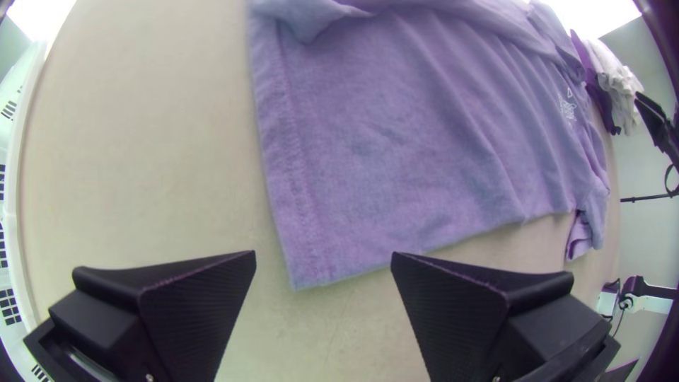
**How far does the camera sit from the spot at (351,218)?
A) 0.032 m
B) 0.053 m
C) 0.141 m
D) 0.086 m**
C

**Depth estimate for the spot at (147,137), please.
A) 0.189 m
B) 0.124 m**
B

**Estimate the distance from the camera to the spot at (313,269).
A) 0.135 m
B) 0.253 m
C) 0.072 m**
A

